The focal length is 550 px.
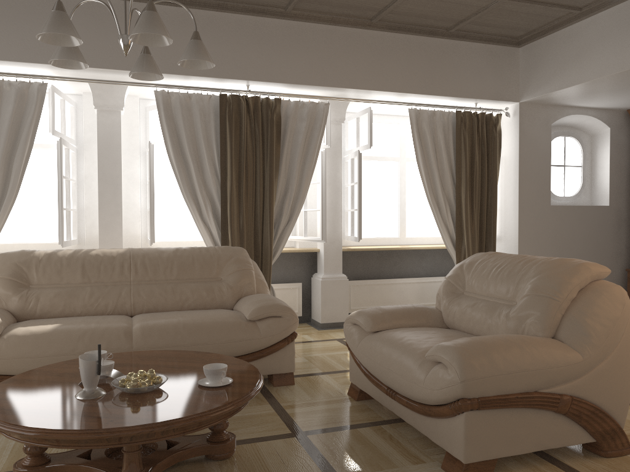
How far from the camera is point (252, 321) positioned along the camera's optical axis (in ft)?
11.8

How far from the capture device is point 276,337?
3554 mm

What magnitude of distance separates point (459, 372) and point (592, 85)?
378 cm

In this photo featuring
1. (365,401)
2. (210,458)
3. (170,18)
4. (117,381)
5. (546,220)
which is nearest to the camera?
(117,381)

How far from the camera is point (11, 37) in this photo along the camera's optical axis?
409cm

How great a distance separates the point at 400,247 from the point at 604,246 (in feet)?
7.44

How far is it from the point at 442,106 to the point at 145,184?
9.98 feet

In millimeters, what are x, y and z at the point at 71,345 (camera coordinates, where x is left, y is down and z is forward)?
(1412, 634, 3165)

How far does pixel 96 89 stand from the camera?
4.75 m

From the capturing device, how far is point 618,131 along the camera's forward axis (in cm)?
604

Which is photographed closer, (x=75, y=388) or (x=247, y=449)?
(x=75, y=388)

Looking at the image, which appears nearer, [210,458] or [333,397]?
[210,458]

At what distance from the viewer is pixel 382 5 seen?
457 cm

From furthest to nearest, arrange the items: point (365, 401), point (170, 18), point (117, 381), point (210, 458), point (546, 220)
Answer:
point (546, 220) → point (170, 18) → point (365, 401) → point (210, 458) → point (117, 381)

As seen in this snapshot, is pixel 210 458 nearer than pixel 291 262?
Yes

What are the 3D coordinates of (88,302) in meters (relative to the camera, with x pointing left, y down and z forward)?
(1.53, 0.44, 3.67)

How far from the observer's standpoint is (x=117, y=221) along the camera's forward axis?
4.87 meters

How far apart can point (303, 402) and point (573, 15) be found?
4.03 metres

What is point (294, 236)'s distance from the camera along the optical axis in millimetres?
5734

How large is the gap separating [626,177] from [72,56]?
5853mm

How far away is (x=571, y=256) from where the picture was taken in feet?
19.3

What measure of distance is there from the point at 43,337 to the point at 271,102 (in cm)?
274

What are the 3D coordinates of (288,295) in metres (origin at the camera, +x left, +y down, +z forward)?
(0.27, 0.62, 5.68)
